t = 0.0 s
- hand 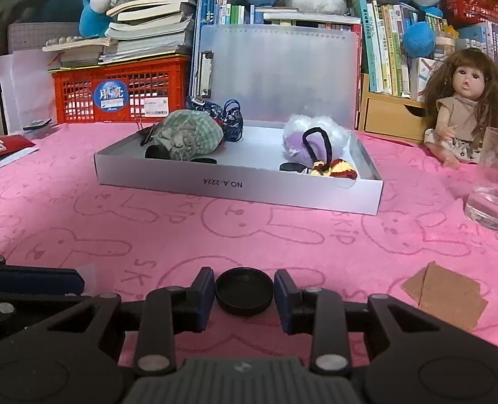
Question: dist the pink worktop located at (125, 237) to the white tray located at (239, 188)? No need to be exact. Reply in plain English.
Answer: Straight line: 113 mm.

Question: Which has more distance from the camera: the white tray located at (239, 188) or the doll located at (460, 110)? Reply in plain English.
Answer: Looks like the doll.

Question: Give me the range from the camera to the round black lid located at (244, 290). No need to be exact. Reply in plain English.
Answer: Looks like 160 mm.

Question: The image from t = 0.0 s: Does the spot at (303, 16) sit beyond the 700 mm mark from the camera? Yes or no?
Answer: No.

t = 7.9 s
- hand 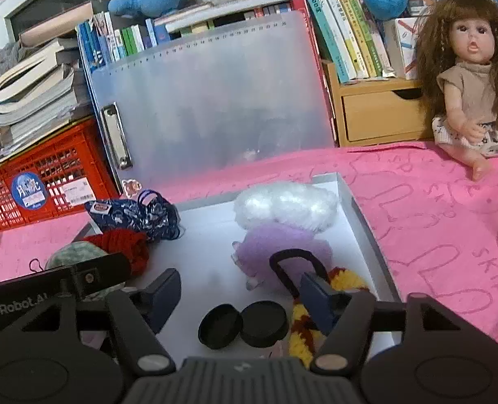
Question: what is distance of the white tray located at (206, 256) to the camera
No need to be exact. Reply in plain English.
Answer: Approximately 283 mm.

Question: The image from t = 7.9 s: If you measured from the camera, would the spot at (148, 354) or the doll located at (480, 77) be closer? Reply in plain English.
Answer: The spot at (148, 354) is in front.

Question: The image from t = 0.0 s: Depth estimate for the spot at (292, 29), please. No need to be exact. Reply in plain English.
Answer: The camera is 538 mm from the spot at (292, 29).

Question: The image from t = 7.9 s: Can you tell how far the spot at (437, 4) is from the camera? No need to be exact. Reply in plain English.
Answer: Somewhere near 297 mm.

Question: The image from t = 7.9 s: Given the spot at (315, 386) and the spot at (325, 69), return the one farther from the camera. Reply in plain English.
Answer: The more distant is the spot at (325, 69).

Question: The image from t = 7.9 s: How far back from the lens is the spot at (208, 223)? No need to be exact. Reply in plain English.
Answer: It's 327 mm away.

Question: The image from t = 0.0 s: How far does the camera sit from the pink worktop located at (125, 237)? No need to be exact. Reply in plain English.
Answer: It's 227 mm away.

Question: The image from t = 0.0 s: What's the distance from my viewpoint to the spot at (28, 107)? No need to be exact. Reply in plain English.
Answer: It's 574 mm away.

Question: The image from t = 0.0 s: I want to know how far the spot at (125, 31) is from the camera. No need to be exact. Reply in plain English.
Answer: Around 557 mm.

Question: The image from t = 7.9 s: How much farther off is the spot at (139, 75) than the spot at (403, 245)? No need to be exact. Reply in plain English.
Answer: My estimate is 158 mm.

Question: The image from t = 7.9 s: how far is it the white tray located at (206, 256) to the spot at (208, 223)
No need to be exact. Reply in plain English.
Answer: I get 53 mm.

